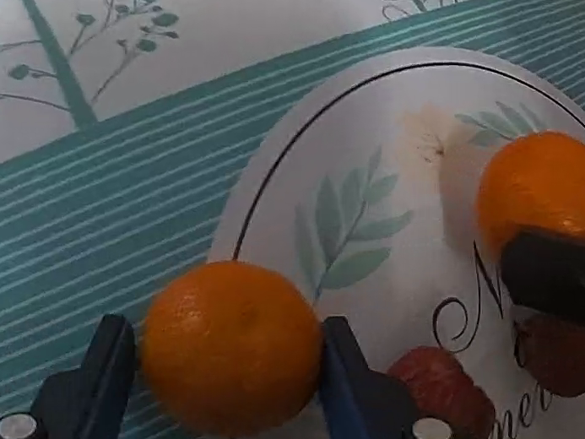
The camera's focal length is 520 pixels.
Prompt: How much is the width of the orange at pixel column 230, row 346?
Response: 3.8 centimetres

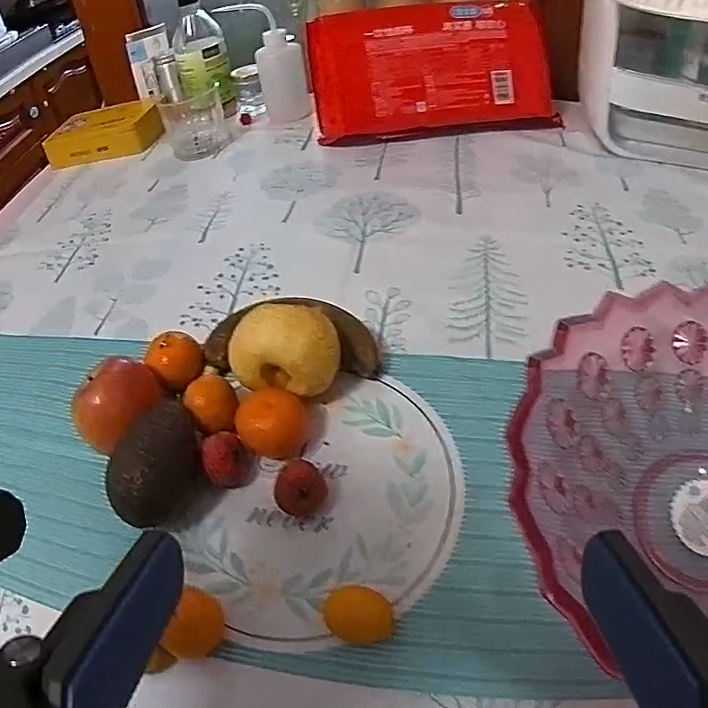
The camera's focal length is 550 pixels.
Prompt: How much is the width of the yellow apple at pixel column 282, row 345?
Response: 7.2 centimetres

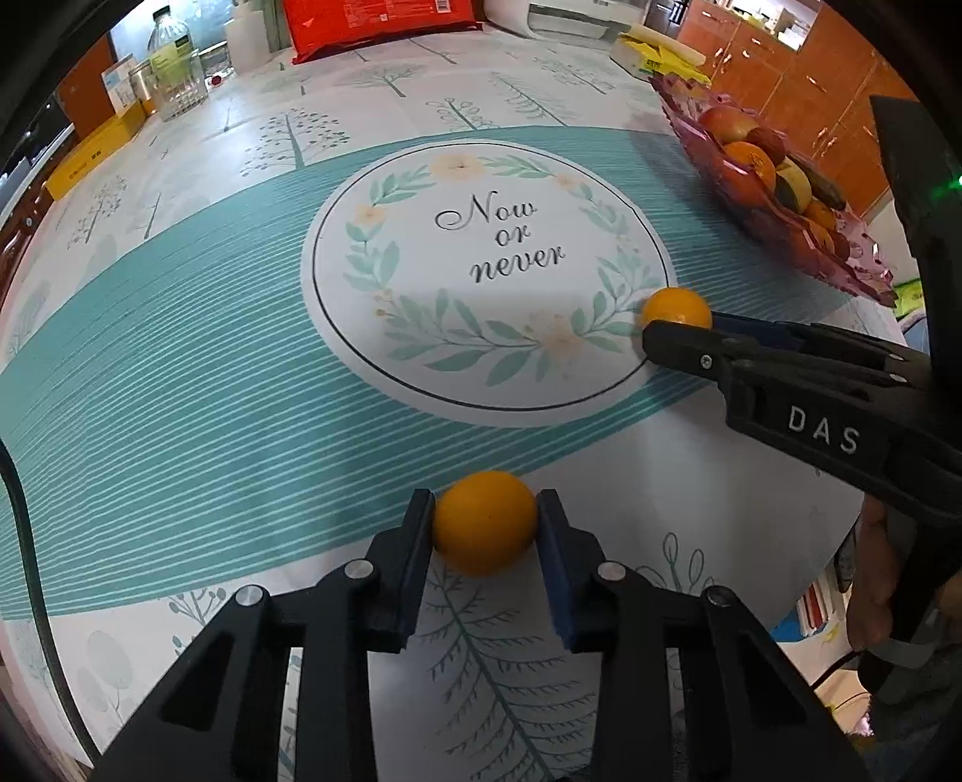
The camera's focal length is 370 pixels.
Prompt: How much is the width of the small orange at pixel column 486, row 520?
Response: 3.3 centimetres

